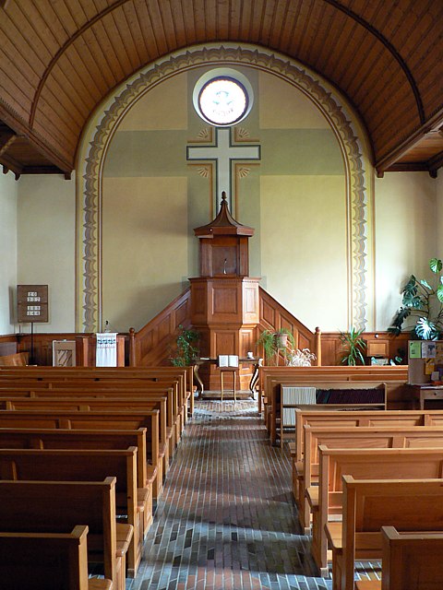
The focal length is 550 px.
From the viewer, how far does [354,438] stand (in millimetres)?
3715

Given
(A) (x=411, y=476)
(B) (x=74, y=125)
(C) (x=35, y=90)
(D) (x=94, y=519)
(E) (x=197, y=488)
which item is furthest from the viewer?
(B) (x=74, y=125)

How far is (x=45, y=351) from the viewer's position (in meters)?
11.9

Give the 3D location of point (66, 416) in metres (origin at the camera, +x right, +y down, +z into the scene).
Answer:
(-1.16, 0.91, 4.15)

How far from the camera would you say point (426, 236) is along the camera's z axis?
39.6 feet

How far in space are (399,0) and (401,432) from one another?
755cm

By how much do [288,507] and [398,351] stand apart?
8.18 meters

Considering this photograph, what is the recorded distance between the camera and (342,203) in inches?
480

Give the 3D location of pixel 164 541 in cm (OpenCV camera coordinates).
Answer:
(-38, 165, 369)

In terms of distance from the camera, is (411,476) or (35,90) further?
(35,90)

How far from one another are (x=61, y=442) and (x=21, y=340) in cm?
897

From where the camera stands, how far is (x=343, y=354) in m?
11.9

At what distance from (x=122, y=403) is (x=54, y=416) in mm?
804

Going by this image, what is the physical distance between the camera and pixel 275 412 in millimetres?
6504

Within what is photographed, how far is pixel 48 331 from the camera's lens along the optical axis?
39.4 ft

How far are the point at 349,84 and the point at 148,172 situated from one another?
4.72m

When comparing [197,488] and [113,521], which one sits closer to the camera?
[113,521]

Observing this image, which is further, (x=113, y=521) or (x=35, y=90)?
(x=35, y=90)

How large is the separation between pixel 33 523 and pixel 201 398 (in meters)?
7.60

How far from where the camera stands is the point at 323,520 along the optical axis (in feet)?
10.4

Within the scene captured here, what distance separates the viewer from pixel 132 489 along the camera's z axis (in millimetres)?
3051

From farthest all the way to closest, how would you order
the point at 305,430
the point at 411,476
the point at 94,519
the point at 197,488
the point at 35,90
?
the point at 35,90 > the point at 197,488 > the point at 305,430 > the point at 411,476 > the point at 94,519

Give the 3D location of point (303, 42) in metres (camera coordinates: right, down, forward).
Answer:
(1.70, -5.24, 11.47)
